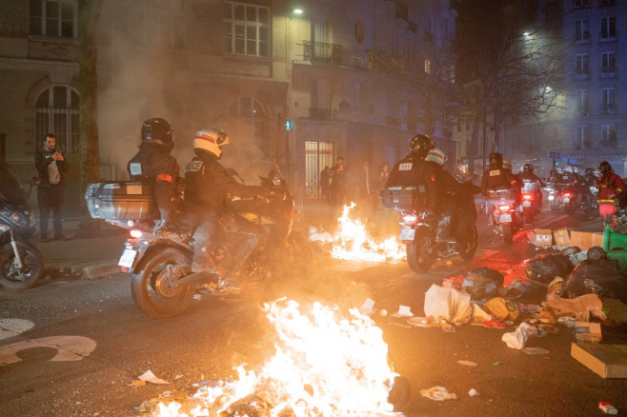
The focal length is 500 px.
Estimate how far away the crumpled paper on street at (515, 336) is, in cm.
433.2
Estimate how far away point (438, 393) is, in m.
3.320
